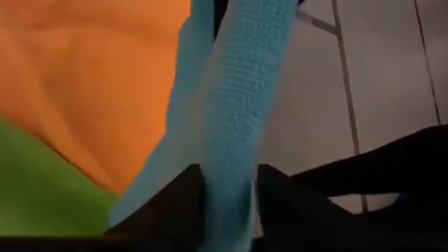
In the real scene, the surface at (124, 129) and the surface at (77, 5) are separated by 109 millimeters, point to point.
In the real scene, the surface at (281, 41) and the surface at (242, 191) are separated by 55 millimeters, point to point.
In the real scene, the surface at (425, 26) and the surface at (262, 33) are separated by 3799 millimeters, point to point.
The distance from the camera to the surface at (281, 41) is 111 millimeters.
Taking the surface at (242, 191) as the reference, the surface at (77, 5) is farther away by 143 millimeters.
